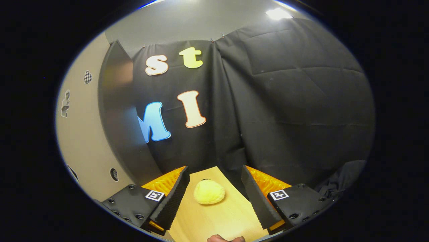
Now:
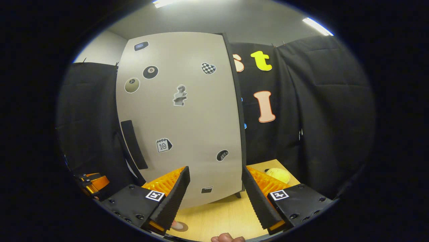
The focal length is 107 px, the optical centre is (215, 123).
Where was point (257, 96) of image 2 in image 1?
[182, 98]
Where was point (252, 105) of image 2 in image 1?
[176, 109]
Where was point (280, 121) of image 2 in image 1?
[215, 123]
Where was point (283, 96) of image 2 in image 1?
[215, 93]
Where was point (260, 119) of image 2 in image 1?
[187, 124]
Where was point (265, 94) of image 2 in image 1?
[191, 94]
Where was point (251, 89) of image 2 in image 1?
[174, 92]
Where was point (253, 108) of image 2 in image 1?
[177, 113]
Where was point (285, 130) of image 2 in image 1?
[222, 132]
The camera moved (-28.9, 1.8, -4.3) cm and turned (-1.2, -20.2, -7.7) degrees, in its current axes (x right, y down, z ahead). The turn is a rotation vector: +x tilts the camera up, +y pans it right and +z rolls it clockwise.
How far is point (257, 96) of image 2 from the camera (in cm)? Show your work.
In image 1: (182, 98)
Lens distortion: too large to triangulate
Estimated depth ≈ 78.7 cm
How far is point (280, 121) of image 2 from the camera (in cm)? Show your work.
In image 1: (215, 123)
Lens distortion: too large to triangulate
Estimated depth ≈ 79.7 cm
